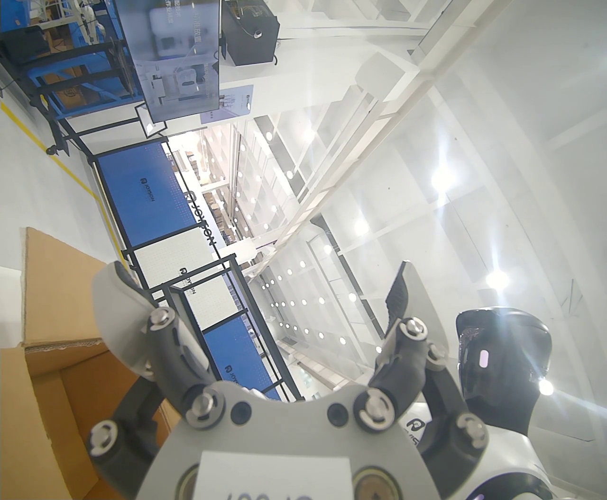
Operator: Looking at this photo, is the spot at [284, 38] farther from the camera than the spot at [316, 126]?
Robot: no
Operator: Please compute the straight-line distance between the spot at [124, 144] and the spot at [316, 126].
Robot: 4.00 m
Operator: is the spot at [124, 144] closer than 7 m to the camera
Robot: yes
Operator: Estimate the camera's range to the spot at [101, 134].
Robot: 2.74 m
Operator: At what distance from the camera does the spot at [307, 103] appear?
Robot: 4.21 m
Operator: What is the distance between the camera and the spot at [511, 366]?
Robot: 0.43 m
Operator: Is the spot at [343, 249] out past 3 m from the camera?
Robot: yes
